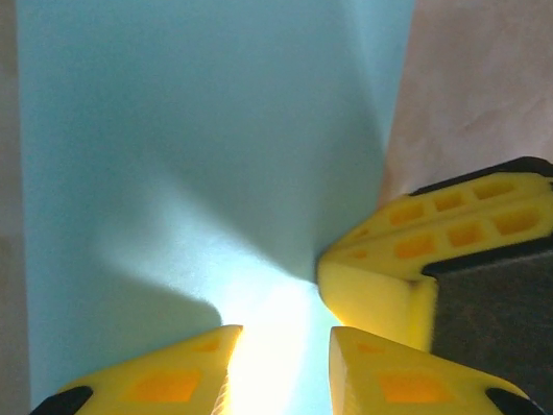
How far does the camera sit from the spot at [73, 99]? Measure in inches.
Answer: From where the picture was taken, the spot at [73, 99] is about 2.8 in away.
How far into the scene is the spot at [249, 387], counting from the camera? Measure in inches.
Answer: Looking through the camera, the spot at [249, 387] is about 4.7 in away.
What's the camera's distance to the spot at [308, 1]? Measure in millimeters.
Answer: From the viewpoint of this photo, the spot at [308, 1] is 91 mm away.
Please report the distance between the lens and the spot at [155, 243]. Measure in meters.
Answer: The depth of the spot at [155, 243] is 0.089 m.
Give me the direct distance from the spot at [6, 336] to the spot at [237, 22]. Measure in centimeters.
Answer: The vector from the spot at [6, 336] to the spot at [237, 22] has a length of 7.6 cm.
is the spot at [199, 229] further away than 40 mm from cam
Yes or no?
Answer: yes
